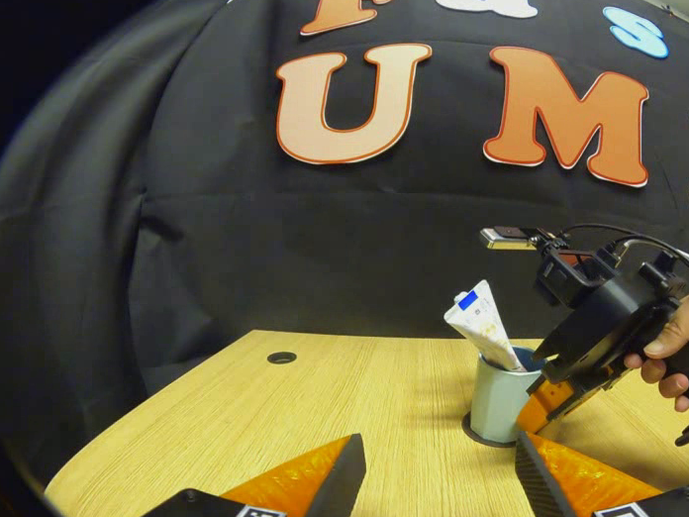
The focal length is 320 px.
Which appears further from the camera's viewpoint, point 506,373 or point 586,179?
point 586,179

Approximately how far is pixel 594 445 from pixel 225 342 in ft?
2.594

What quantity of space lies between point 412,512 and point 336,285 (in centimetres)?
48.5

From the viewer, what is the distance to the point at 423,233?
0.560 metres

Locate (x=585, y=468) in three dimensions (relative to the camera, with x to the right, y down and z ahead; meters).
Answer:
(0.083, 0.088, 0.065)

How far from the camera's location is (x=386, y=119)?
537 millimetres

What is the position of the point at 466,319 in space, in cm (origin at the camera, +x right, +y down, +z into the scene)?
(10.0, 5.7, 24.2)

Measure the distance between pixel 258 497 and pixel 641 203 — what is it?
2.355 ft

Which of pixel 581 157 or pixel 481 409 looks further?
pixel 581 157

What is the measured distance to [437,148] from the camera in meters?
0.524

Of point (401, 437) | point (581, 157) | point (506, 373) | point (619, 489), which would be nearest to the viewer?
point (619, 489)

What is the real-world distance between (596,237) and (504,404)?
428mm

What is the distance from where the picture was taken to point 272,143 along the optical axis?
61.5 cm

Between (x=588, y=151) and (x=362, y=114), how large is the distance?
0.429m

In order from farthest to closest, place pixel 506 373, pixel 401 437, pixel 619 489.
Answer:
pixel 401 437 → pixel 506 373 → pixel 619 489

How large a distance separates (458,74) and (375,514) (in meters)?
0.743

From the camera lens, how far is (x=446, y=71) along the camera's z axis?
491 millimetres

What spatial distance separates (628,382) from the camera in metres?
0.322

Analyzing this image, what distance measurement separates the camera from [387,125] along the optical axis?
0.538 metres

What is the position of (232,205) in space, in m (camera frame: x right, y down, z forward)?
(-0.253, -0.135, 0.665)

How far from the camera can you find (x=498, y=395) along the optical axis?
25.8cm

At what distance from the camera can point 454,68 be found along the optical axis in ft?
1.590

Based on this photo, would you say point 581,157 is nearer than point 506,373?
No
